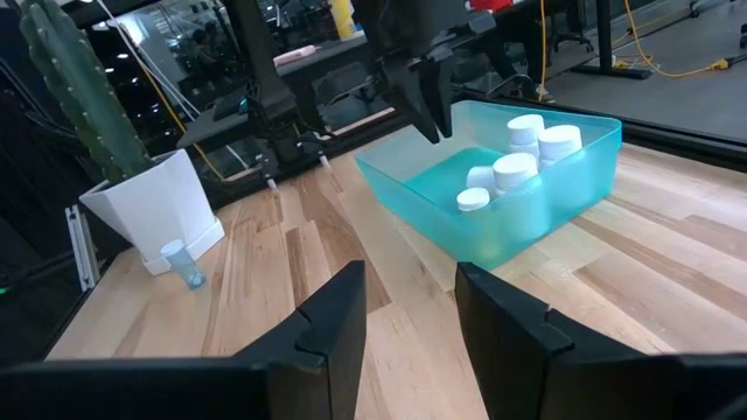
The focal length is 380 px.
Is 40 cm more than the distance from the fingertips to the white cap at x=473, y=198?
Yes
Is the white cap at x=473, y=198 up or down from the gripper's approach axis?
Down
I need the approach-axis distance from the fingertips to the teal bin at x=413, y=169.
Approx. 438 mm
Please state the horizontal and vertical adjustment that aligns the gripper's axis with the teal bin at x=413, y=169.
36 mm right / 81 mm down
